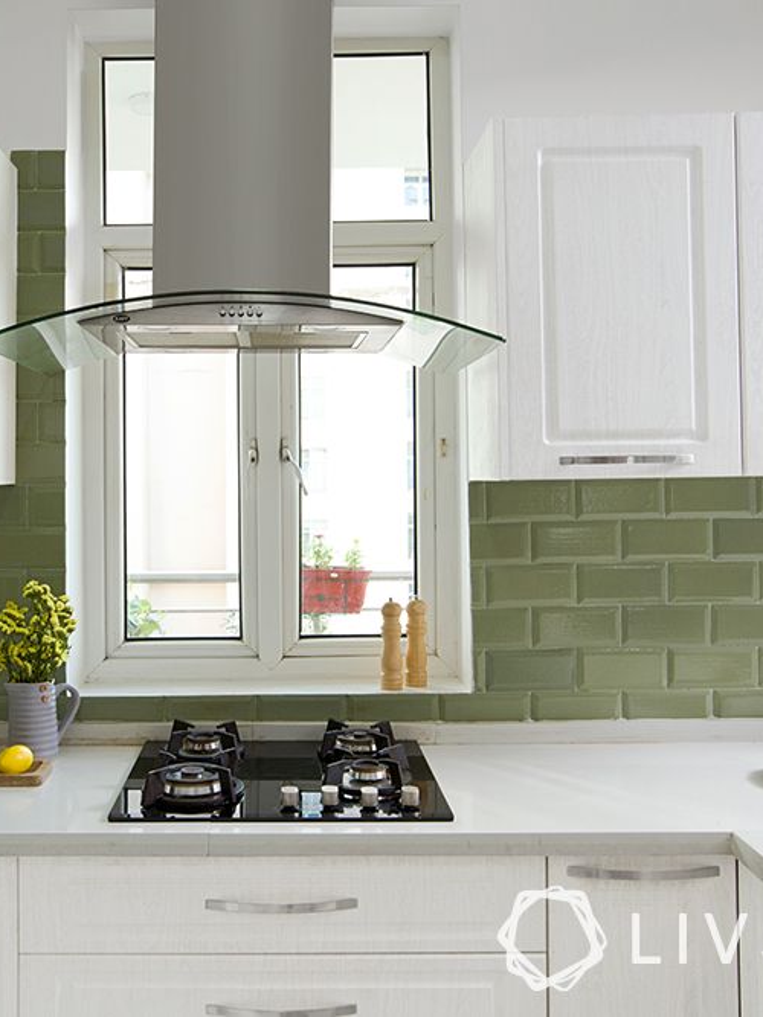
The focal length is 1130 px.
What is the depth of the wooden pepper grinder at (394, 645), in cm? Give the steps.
Edges: (393, 600), (392, 691)
True size ~ 21.5 cm
Size in the image = sqrt((393 - 392)**2 + (691 - 600)**2) = 91 px
Distance from the camera = focal length * true size / size in the image = 1130 * 21.5 / 91 = 267.0 cm
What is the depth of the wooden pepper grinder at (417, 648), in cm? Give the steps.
Edges: (416, 597), (417, 689)
True size ~ 21.6 cm
Size in the image = sqrt((417 - 416)**2 + (689 - 597)**2) = 92 px
Distance from the camera = focal length * true size / size in the image = 1130 * 21.6 / 92 = 265.3 cm
